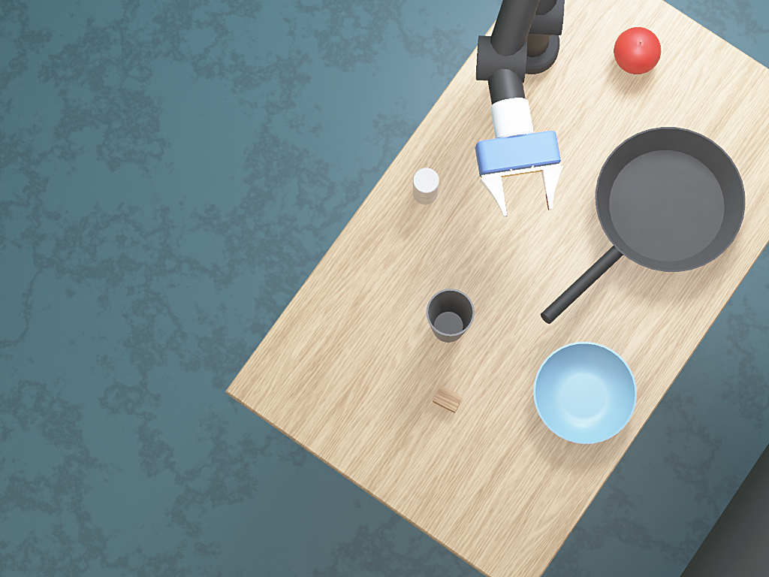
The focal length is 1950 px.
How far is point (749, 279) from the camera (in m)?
3.811
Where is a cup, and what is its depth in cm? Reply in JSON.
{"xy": [450, 314], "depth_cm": 310.8}
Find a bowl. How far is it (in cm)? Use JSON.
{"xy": [585, 392], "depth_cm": 308.0}
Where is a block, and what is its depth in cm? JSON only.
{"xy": [447, 399], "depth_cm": 306.6}
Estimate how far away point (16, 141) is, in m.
3.878
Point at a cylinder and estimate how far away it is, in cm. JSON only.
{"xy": [425, 185], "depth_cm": 308.0}
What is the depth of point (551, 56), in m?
3.166
